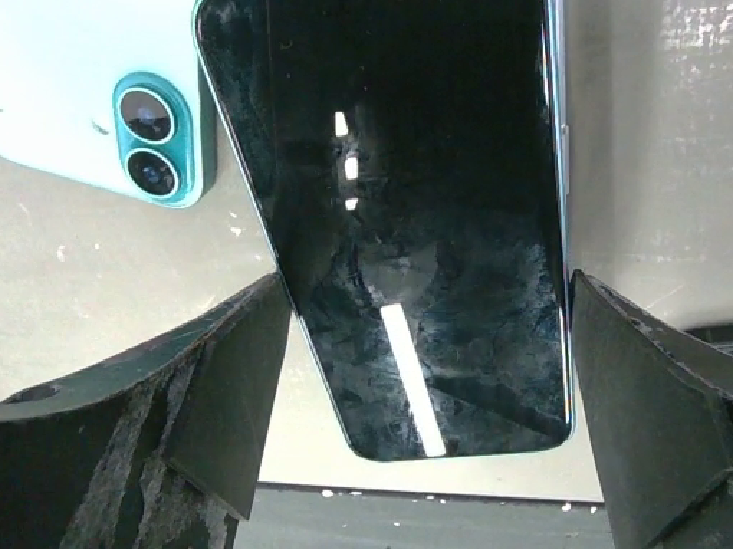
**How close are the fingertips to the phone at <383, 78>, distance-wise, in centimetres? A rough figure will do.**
roughly 6 cm

